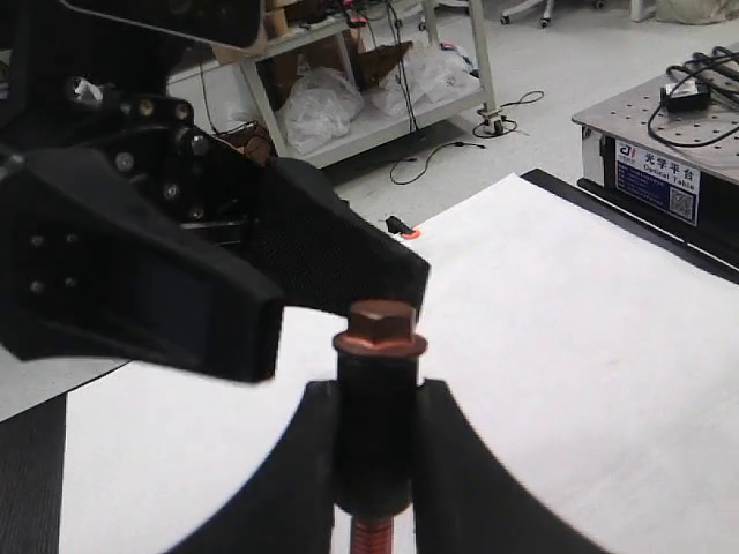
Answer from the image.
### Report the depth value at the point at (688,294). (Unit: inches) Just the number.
19.3

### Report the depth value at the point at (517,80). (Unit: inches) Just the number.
105.8

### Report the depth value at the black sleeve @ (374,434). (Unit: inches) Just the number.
4.2

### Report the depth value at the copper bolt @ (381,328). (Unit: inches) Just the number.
4.2

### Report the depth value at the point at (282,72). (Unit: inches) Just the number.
91.6

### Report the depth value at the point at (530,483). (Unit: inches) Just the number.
15.5

